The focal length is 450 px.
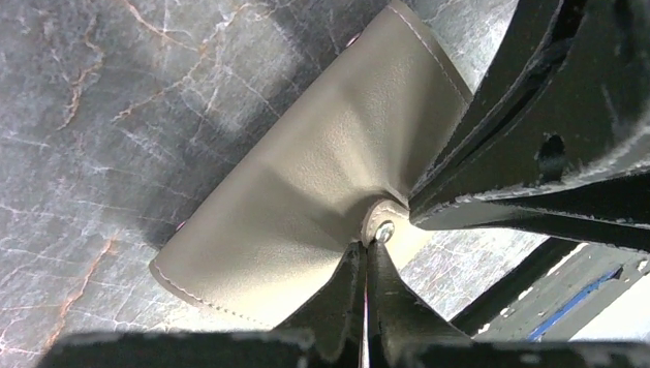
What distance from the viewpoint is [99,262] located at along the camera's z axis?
5.48 inches

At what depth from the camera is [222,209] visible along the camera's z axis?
0.431ft

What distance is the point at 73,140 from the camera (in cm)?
11.8

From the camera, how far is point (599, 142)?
0.06 m

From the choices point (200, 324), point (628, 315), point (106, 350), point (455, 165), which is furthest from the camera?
point (628, 315)

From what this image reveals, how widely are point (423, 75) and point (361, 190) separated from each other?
39 millimetres

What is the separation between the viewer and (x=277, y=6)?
0.386 feet

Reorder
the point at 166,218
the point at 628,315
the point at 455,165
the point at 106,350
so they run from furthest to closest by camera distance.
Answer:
the point at 628,315 → the point at 166,218 → the point at 455,165 → the point at 106,350

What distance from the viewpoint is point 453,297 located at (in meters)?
0.23

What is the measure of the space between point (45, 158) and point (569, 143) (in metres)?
0.12

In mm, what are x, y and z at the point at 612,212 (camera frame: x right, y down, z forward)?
(64, 6, 93)

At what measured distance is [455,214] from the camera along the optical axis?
123 millimetres

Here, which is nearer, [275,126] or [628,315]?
[275,126]

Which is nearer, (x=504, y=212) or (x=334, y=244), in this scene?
(x=504, y=212)

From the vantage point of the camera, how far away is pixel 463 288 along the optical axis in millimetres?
233

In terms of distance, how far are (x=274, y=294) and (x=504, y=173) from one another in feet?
0.29

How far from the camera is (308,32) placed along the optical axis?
4.91 inches

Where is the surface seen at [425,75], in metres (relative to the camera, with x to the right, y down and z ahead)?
(0.029, -0.031, 0.127)

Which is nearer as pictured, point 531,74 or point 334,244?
point 531,74

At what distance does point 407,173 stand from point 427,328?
0.07 meters

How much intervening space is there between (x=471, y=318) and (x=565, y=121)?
219mm

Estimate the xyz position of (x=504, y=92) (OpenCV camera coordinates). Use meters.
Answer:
(0.037, -0.019, 0.089)

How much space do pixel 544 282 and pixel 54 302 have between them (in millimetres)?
252
